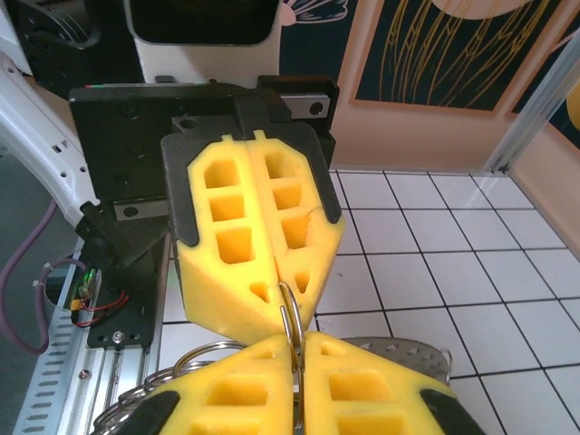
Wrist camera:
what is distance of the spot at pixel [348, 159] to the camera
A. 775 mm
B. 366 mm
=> A.
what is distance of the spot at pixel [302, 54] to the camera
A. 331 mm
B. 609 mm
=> B.
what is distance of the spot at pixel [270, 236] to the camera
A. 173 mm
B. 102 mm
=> B.
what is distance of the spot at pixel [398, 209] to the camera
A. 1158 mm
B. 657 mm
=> B.
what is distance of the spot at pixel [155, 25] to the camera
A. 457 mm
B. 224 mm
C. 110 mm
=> C.
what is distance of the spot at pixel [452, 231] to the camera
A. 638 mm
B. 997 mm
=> A.
